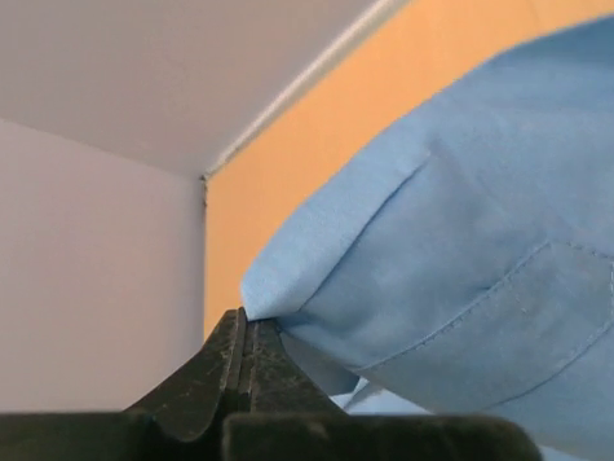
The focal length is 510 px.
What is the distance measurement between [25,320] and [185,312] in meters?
0.22

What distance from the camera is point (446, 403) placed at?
0.705ft

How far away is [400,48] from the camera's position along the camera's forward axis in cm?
51.9

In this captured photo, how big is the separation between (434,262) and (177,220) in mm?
651

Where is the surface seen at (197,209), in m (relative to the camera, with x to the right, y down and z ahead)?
(-0.183, -0.035, 0.833)

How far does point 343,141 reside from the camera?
1.807 ft

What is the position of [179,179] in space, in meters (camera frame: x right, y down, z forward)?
(-0.212, -0.084, 0.829)

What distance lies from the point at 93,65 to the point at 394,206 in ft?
1.76

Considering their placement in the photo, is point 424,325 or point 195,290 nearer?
point 424,325

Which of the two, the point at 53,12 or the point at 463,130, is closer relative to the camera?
the point at 463,130

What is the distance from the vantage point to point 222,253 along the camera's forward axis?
0.70 metres

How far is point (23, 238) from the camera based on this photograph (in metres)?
0.63

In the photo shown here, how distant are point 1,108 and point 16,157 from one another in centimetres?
6.5

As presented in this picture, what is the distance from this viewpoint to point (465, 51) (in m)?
0.45

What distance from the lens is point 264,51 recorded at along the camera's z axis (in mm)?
607

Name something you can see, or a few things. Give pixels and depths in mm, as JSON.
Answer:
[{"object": "light blue thin cloth shirt", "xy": [499, 295], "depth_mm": 222}]

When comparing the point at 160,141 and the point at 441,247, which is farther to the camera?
the point at 160,141

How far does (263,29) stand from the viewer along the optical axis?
577 millimetres
